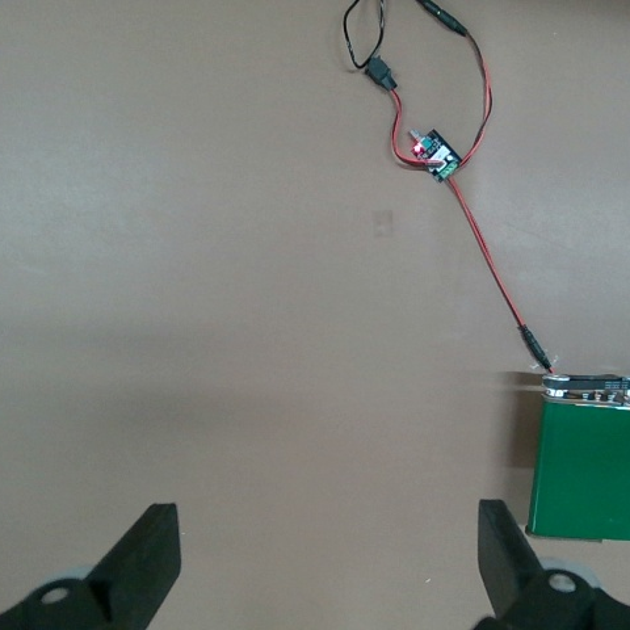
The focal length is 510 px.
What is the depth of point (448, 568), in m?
0.628
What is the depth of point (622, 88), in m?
0.571
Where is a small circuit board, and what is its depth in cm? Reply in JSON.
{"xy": [431, 147], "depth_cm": 56.2}
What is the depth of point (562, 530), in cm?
55.3
